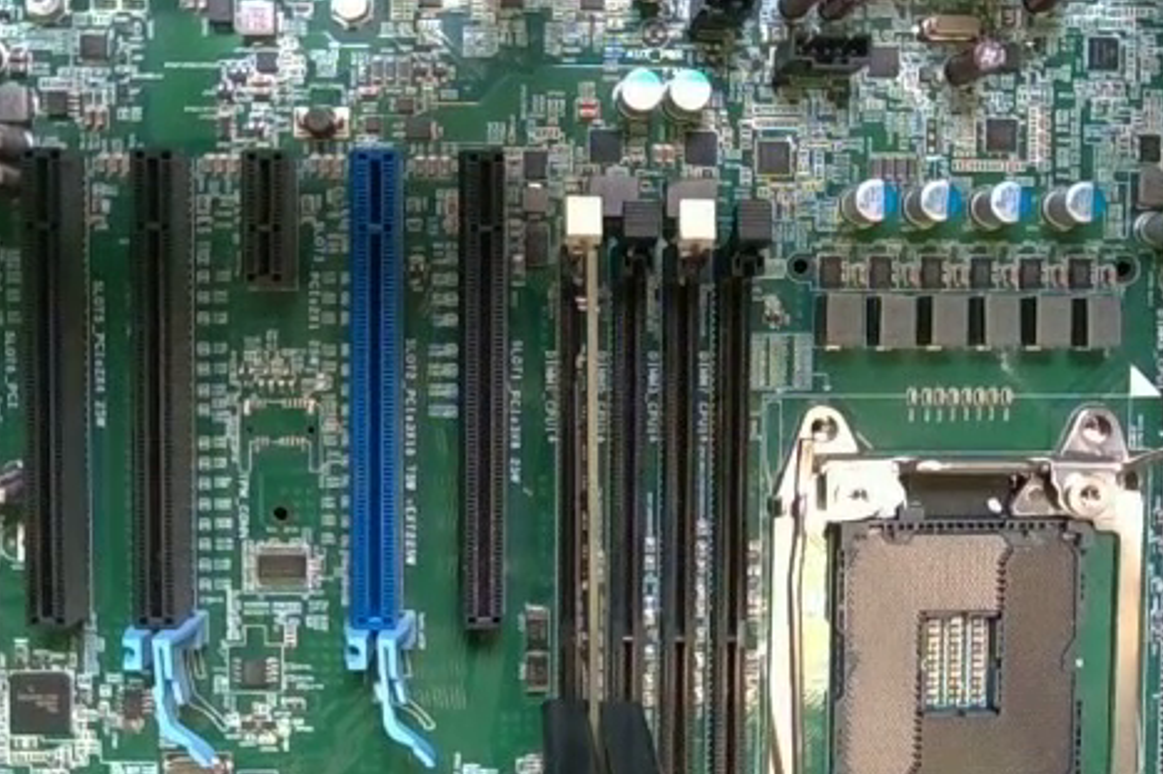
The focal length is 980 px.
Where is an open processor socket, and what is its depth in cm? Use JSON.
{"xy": [945, 638], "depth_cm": 19.8}
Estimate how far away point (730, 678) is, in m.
0.197
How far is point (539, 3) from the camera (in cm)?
19.4
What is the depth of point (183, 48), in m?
0.192
